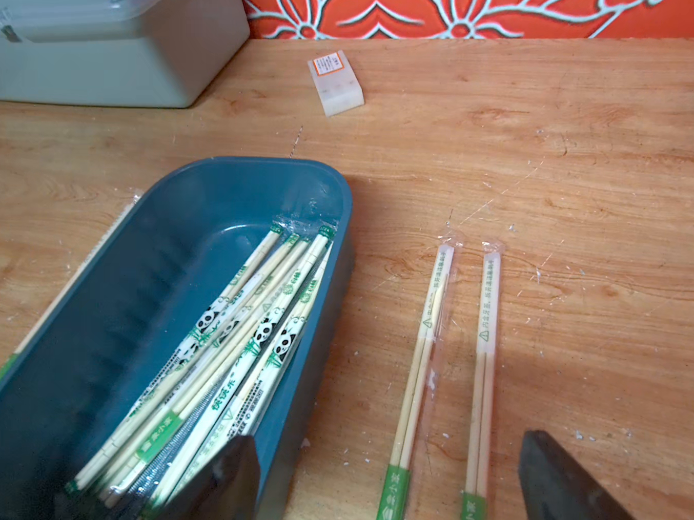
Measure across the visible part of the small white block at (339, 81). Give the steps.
Real span ≈ 4.7 cm
Opposite edges: (317, 89), (354, 76)
Apparent span = √((354 - 317)² + (89 - 76)²) = 39 px
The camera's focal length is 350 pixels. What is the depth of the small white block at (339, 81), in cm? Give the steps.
Depth = focal length × real span / apparent span = 350 × 4.7 / 39 = 42.2 cm
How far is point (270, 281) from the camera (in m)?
0.27
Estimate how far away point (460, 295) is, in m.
0.25
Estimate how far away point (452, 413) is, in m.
0.21
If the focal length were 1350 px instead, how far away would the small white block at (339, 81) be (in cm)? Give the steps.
Depth = focal length × real span / apparent span = 1350 × 4.7 / 39 = 162.7 cm
